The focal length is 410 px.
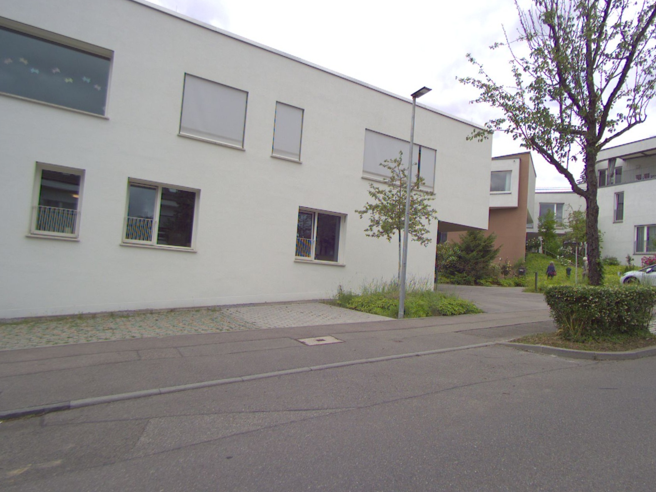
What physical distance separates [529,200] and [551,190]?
9.83m

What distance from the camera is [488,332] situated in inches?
333

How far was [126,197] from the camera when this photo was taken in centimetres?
1204

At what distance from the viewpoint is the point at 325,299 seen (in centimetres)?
1377

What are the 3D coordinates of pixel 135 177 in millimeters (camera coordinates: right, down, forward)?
(-5714, -1964, 12193)

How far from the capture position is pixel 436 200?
18.1 meters

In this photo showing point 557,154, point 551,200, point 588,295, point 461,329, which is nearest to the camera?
point 588,295

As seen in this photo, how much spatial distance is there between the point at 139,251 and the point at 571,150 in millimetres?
11054

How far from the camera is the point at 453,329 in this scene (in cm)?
880

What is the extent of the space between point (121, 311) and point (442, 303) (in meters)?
8.86

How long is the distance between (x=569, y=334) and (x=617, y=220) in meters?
35.4

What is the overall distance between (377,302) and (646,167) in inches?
1503

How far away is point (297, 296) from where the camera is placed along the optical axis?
14.5 meters

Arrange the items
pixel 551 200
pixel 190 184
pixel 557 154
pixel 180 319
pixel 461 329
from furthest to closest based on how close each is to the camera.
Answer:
1. pixel 551 200
2. pixel 190 184
3. pixel 180 319
4. pixel 461 329
5. pixel 557 154

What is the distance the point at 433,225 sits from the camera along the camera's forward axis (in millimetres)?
17940

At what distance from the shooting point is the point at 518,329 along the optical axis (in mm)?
8880

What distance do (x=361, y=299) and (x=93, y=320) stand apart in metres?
7.00

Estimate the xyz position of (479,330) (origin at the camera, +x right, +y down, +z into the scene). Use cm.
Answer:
(322, 174, 873)

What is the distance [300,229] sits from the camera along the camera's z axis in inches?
714

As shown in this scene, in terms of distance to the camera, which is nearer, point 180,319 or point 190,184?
point 180,319

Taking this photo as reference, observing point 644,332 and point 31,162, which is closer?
point 644,332

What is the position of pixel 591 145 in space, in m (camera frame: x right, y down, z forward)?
(5.08, -1.86, 7.91)

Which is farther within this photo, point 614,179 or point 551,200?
point 551,200
